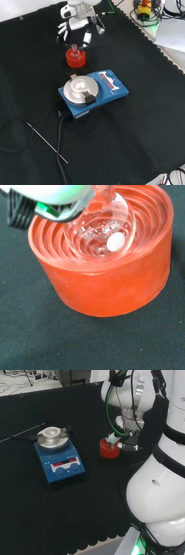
Going by depth from the camera, is the spot at pixel (13, 297) the nearer one relative to the small white stir bar located at (116, 242)? -> No
Find the depth of the spot at pixel (39, 361). Answer in a sentence. -> The range from the camera to the spot at pixel (39, 361) is 0.152 m.
How far is the spot at pixel (94, 200) from where the picture was taken? Answer in a sentence. -> The distance from the camera to the spot at pixel (94, 200) comes out to 0.136 m.
Depth estimate for the spot at pixel (0, 295), please. Answer in a sentence. -> The estimated depth of the spot at pixel (0, 295) from the camera is 0.196 m.
